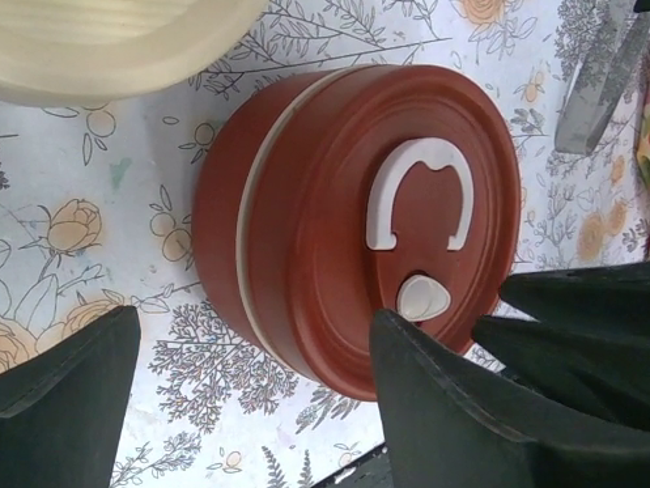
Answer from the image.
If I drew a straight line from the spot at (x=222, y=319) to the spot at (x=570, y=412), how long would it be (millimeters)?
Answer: About 152 millimeters
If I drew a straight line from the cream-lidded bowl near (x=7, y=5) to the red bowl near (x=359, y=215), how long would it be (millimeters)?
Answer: About 108 millimeters
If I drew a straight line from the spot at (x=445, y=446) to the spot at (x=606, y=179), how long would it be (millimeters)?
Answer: About 393 millimeters
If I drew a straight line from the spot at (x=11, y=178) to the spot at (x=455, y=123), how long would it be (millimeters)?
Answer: About 144 millimeters
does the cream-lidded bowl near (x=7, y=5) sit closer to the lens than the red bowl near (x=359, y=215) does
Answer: Yes
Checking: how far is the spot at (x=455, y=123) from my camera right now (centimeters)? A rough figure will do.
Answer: About 19 centimeters
